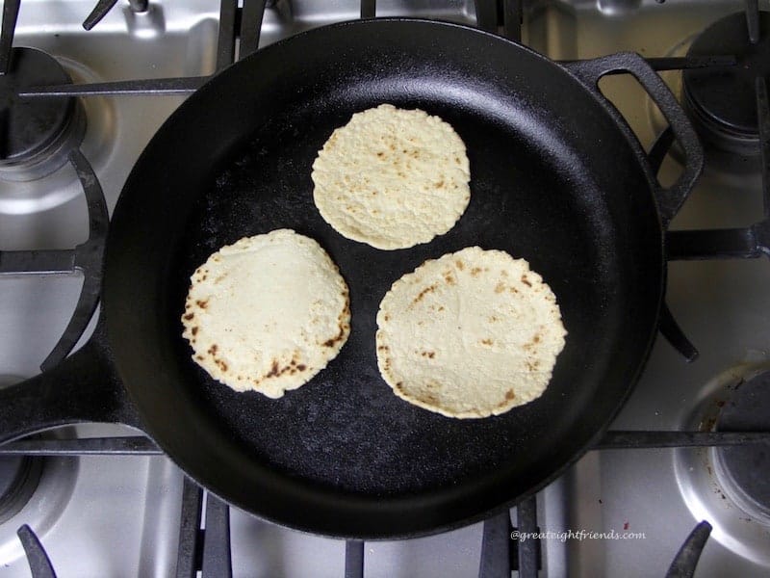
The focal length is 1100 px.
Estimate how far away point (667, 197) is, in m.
0.673
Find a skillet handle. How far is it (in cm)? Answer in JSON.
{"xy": [665, 106], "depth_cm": 68.4}
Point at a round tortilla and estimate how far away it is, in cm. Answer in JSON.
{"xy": [469, 333], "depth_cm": 71.5}
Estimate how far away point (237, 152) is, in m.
0.772
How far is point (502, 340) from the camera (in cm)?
71.4
